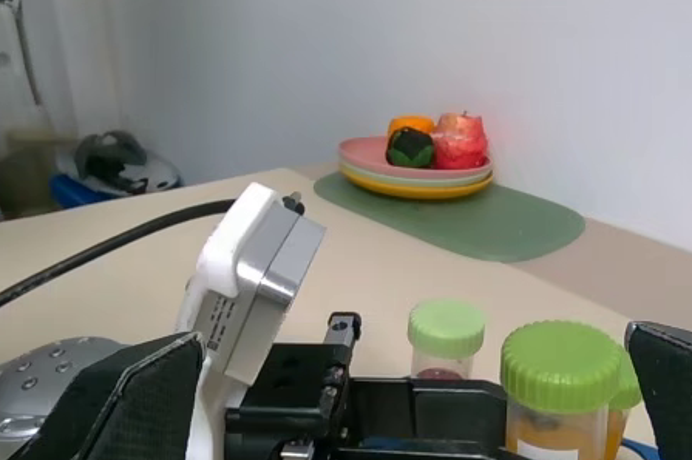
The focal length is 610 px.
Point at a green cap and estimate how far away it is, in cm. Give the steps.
Pixel: (559, 368)
Endpoints: (501, 367), (620, 367)
Span in pixels = 620 - 501 = 119 px
Physical span: about 3.4 cm
Depth = focal length * physical span / span in pixels = 610 * 3.4 / 119 = 17.4 cm
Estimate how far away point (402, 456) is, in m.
0.19
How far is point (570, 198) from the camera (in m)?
0.73
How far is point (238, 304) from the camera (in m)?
0.17
